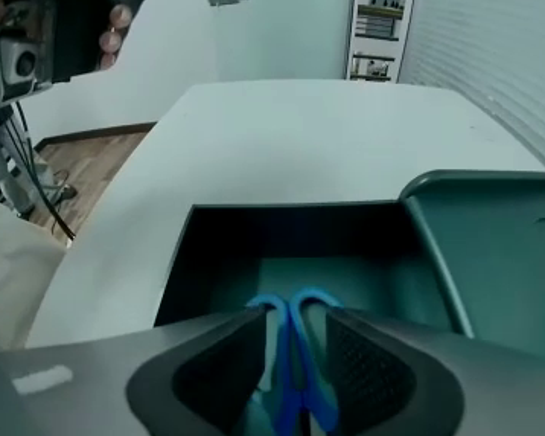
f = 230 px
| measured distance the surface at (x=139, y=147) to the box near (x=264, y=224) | 0.257 m |
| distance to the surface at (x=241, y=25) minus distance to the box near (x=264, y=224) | 1.041 m |
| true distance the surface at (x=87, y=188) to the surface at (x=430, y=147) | 2.090 m |
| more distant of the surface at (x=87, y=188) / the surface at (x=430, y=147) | the surface at (x=87, y=188) |
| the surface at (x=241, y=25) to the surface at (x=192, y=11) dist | 0.333 m |
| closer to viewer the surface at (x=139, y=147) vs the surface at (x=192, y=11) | the surface at (x=139, y=147) |
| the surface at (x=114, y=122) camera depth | 1.830 m |
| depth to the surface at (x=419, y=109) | 0.334 m |
